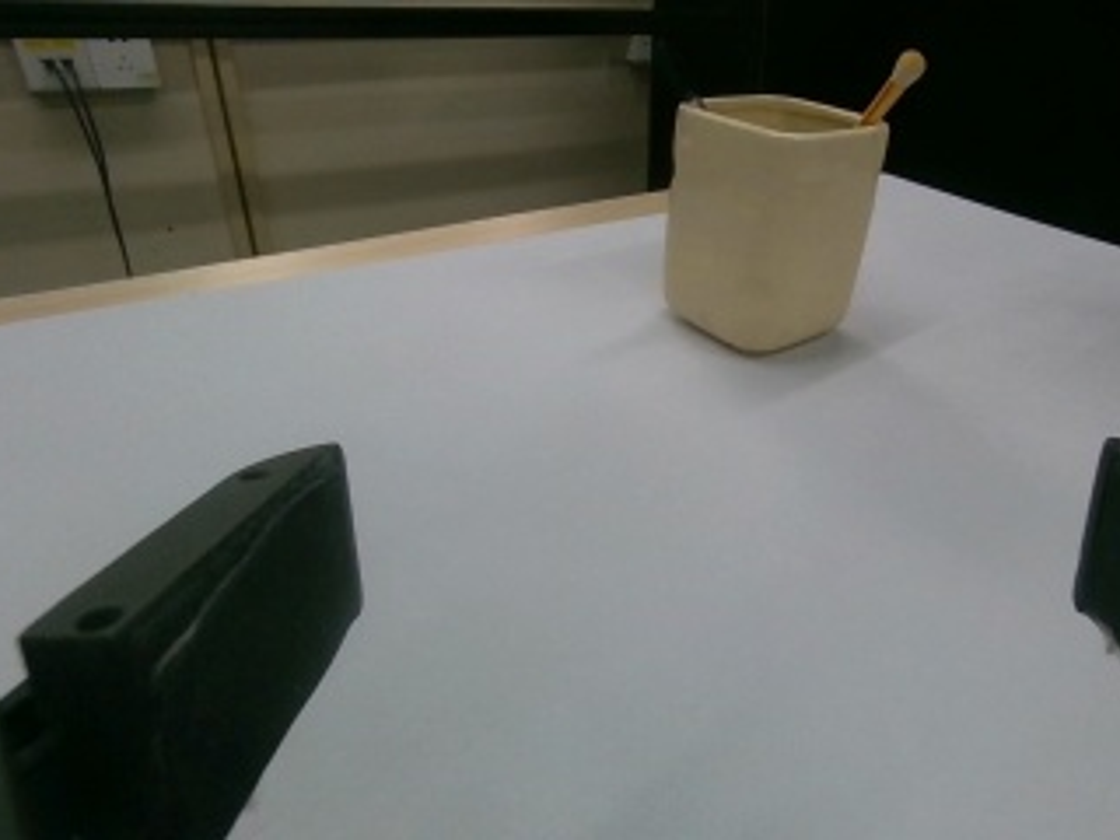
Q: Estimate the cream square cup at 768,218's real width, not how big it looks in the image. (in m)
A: 0.10 m
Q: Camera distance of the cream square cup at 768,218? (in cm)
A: 34 cm
